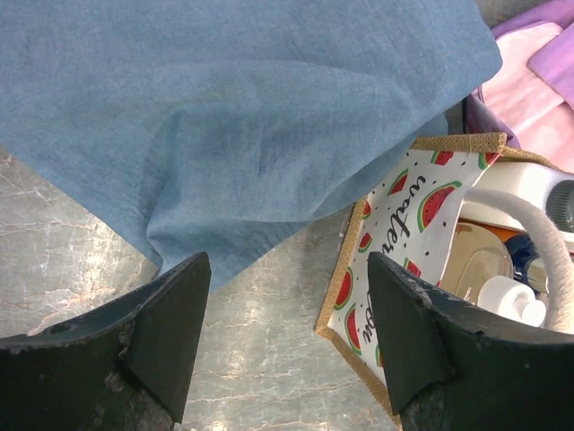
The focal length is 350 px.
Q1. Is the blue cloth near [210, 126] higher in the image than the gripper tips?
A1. yes

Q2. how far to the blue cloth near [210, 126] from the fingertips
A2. 173 mm

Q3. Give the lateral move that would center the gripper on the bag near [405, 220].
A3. 97 mm right

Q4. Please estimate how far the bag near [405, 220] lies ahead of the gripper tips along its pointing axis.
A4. 101 mm

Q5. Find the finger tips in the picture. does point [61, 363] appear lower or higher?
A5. lower

